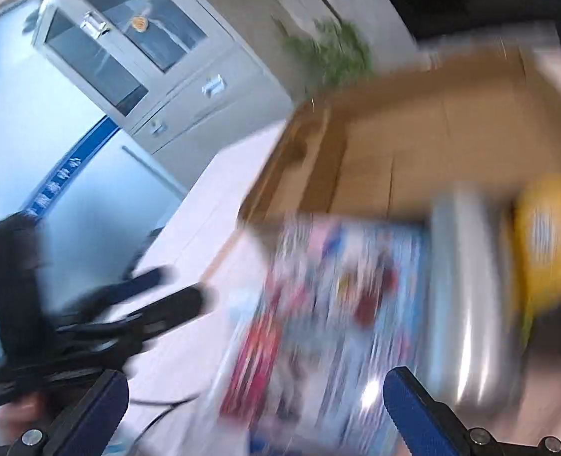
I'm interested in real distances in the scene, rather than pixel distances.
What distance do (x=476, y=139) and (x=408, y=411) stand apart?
44.7 centimetres

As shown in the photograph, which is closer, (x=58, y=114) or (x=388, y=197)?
(x=388, y=197)

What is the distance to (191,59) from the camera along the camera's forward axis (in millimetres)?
947

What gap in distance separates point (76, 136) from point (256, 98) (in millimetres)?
1105

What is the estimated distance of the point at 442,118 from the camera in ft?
1.551

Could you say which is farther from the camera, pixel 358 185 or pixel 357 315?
pixel 358 185

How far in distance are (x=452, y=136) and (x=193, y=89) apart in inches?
36.82

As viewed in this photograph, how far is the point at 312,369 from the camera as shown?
0.224 m

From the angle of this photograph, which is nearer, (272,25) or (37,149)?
(272,25)

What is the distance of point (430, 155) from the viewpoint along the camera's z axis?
42.8 cm

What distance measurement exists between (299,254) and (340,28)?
43.52 inches

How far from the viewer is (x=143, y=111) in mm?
1235

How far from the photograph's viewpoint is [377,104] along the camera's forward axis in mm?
539

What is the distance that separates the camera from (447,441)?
0.195 ft

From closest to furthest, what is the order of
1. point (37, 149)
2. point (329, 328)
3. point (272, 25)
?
point (329, 328), point (272, 25), point (37, 149)

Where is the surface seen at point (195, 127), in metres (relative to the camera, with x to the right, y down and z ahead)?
(-0.339, -0.425, 1.201)

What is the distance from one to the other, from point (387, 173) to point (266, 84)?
25.65 inches

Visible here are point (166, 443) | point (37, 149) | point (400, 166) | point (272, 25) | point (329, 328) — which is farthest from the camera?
point (37, 149)

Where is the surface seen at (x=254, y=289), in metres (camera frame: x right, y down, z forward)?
(-0.040, 0.095, 0.472)

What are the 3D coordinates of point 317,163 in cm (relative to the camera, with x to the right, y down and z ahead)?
(6.0, -10.6, 49.3)

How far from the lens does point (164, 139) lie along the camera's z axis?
133.5cm

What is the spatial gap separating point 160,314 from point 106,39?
1.318 m

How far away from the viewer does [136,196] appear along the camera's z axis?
5.296 ft
